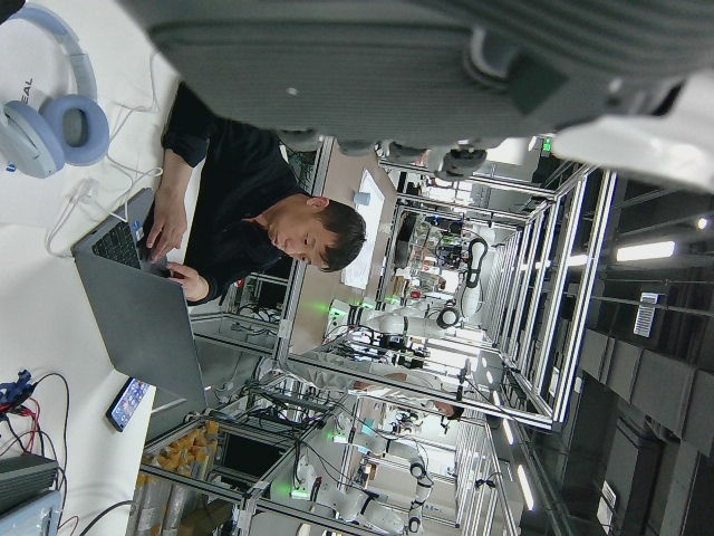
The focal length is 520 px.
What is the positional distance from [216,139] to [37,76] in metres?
0.44

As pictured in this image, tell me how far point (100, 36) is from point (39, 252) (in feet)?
1.18

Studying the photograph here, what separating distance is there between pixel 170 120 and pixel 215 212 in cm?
24.7

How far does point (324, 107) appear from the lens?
0.334ft

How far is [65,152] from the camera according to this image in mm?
770

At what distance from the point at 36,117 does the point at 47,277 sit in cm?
29.8

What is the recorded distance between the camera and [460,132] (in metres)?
0.11

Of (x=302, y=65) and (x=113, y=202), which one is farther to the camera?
(x=113, y=202)

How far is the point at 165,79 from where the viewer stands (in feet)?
3.23

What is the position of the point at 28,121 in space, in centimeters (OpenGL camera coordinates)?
(-41.9, 18.3, -65.2)

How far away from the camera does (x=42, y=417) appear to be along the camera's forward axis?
2.938ft

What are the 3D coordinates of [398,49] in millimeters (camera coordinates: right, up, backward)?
(7, 35, -85)

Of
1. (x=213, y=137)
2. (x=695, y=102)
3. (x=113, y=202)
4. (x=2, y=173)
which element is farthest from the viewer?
(x=213, y=137)

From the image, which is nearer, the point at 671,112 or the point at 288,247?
the point at 671,112

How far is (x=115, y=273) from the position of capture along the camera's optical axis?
87.4cm

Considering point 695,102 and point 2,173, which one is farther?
point 2,173

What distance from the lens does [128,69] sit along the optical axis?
35.21 inches

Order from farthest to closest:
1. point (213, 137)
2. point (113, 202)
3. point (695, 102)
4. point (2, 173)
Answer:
point (213, 137), point (113, 202), point (2, 173), point (695, 102)

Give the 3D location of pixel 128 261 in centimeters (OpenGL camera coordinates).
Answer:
(-43.1, 0.7, -96.6)

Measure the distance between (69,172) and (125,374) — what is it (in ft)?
1.33

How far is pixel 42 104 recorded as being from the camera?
29.14 inches

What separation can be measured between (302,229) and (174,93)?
38.5 centimetres

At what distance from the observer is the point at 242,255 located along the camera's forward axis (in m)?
1.22
